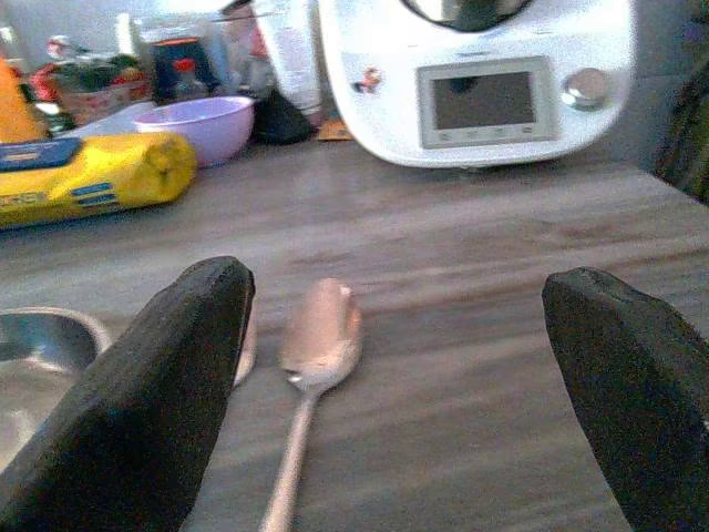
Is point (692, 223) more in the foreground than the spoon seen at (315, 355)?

No.

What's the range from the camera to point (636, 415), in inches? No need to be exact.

Close to 3 inches.

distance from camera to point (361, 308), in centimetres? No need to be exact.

That's 26 centimetres.

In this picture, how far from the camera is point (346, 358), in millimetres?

Looks like 214 millimetres.

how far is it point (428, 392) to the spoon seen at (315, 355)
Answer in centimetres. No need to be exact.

Close to 6 centimetres.

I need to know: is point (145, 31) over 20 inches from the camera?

Yes.

